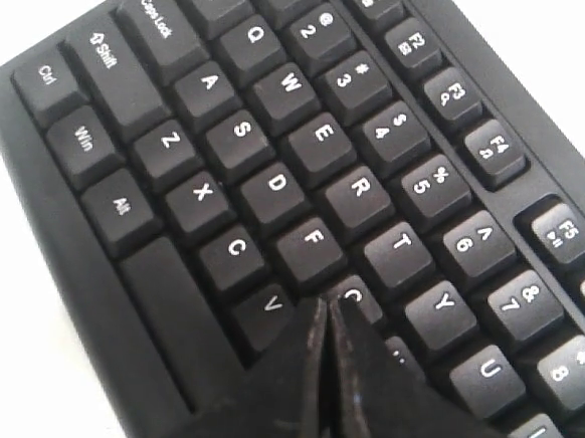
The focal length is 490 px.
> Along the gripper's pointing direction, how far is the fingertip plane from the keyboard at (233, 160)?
0.038 m
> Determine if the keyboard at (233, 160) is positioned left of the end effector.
yes
